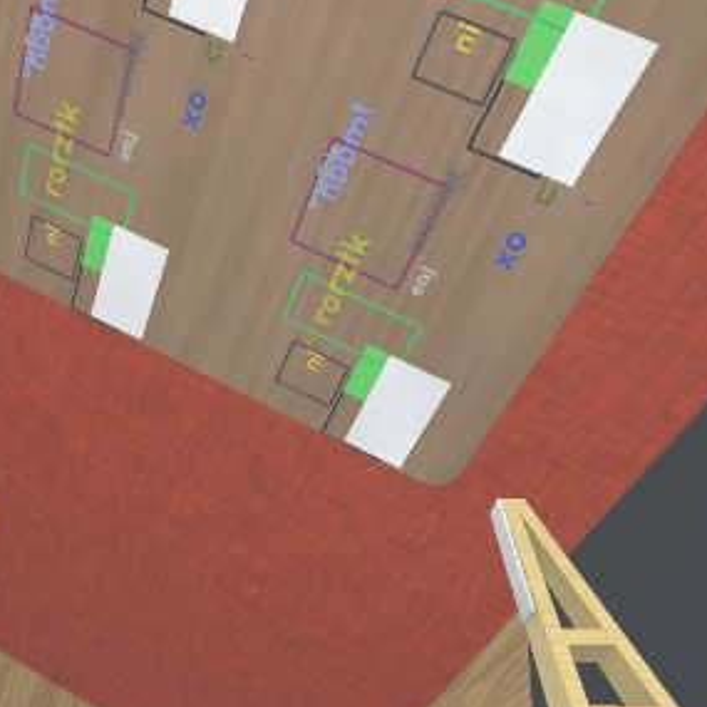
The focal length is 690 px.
Q: What's the distance from my viewpoint to the point at (685, 224)? Report lengths in centimetres.
A: 30.3 centimeters
Q: In three-dimensional space, how far apart are the point at (606, 343) and the point at (229, 398)? Report lengths in centimetres.
A: 18.1 centimeters
Q: Estimate the camera's range to the point at (140, 26). Report lengths in centimetres.
A: 30.4 centimeters
Q: Say which is nearer to the lens: the point at (105, 35) or the point at (462, 447).
A: the point at (105, 35)
Q: Would you say the point at (269, 343) sits under 70 centimeters away from the camera? Return a boolean.
A: true
Q: distance from camera to the point at (606, 343)? Report lengths in centimetres.
A: 32.5 centimeters
